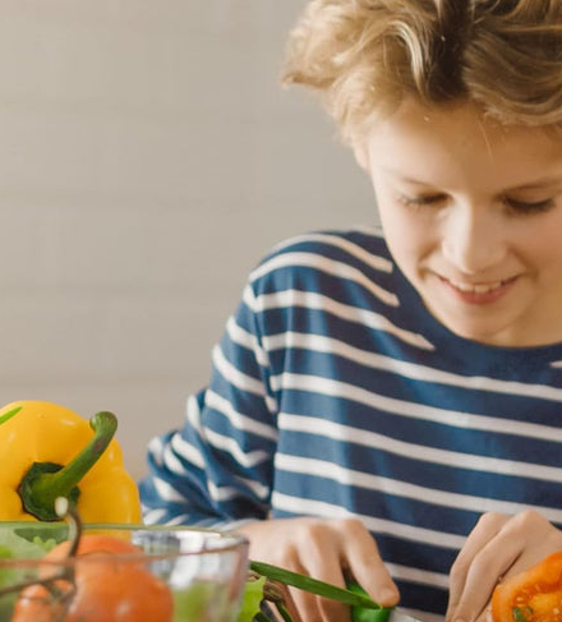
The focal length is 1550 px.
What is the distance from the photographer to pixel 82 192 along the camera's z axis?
2374 millimetres

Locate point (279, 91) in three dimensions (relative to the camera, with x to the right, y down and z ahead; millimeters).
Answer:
(-3, -372, 2632)

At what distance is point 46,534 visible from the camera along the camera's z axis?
0.80 m

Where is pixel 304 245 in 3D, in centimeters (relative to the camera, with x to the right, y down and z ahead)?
(3, -7, 171)

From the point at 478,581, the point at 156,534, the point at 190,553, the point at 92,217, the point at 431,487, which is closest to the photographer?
the point at 190,553

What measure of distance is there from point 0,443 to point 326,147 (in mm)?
1746

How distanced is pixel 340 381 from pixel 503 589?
638 mm

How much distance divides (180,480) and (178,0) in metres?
1.06

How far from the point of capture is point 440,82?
4.26ft

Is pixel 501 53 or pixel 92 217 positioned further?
pixel 92 217

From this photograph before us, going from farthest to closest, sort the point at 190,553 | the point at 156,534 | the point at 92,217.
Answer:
1. the point at 92,217
2. the point at 156,534
3. the point at 190,553

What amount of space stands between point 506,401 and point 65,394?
38.4 inches

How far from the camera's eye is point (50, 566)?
2.02 ft

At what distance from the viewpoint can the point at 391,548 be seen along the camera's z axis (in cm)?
156

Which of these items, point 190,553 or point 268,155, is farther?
point 268,155

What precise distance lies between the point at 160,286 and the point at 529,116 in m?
1.26

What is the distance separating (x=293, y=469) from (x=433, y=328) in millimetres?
207

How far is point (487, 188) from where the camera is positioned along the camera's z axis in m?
1.32

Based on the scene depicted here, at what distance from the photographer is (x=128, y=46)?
7.97 ft

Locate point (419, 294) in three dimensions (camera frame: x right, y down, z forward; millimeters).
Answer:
(145, -17, 1633)

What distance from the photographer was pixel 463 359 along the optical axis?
1588 mm

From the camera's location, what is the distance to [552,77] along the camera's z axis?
4.29 feet

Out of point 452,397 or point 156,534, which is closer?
point 156,534
